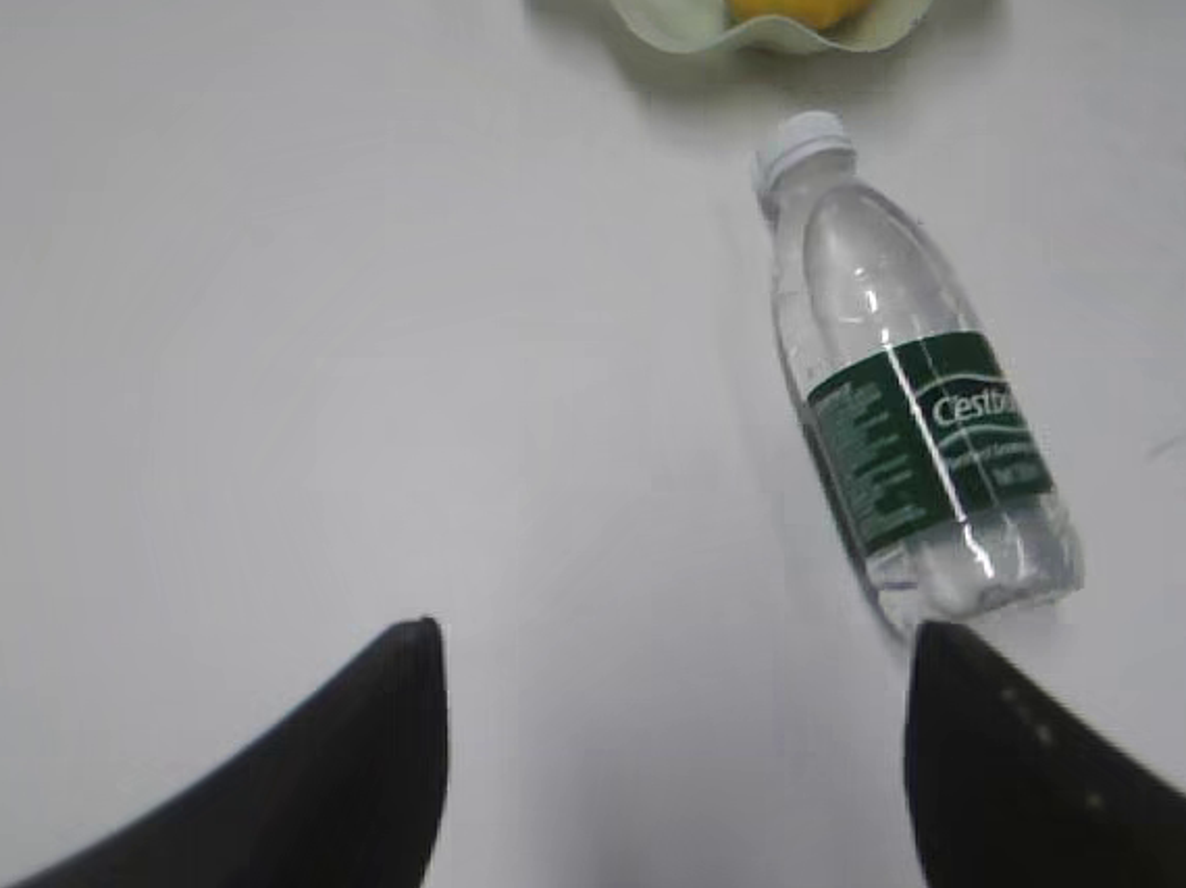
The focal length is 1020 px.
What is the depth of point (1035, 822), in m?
0.08
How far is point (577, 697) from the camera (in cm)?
31.2
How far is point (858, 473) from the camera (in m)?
0.30
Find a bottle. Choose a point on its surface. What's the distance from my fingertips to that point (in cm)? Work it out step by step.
Where the fingertips would meet: pixel (674, 723), depth ≈ 12.0 cm
Bottle: pixel (922, 414), depth ≈ 29.8 cm
Ahead = object depth − fingertip depth = 29.8 − 12.0 = 17.8 cm
Right of the fingertips ≈ 7.6 cm
Down from the fingertips ≈ -3.7 cm
Total distance = √(ahead² + right² + down²) = √(17.8² + 7.6² + (-3.7)²) = 19.7 cm
